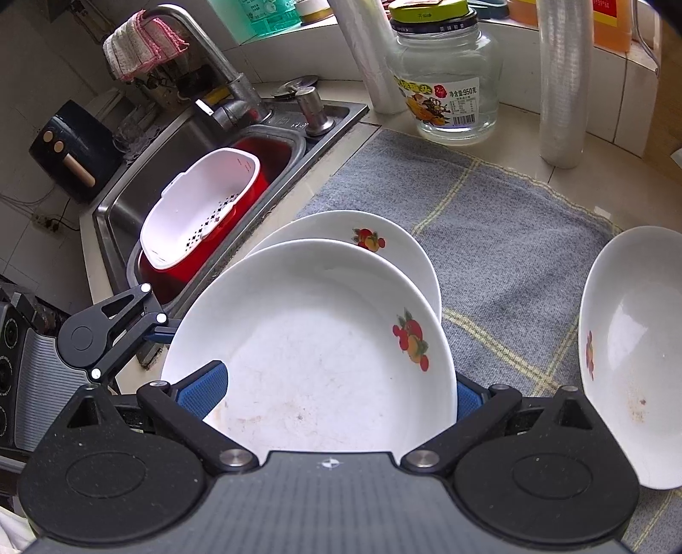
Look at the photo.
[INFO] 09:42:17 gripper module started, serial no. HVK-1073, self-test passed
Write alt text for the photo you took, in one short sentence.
A robot gripper over a kitchen counter with white dishes on a grey cloth, next to a sink.

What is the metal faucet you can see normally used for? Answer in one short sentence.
It is used to supply running water for washing things.

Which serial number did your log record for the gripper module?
HVK-1073

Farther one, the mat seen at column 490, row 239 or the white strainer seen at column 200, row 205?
The white strainer.

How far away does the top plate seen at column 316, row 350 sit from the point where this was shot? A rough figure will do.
17 centimeters.

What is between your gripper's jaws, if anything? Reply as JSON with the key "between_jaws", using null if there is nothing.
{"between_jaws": "white plate with a fruit design"}

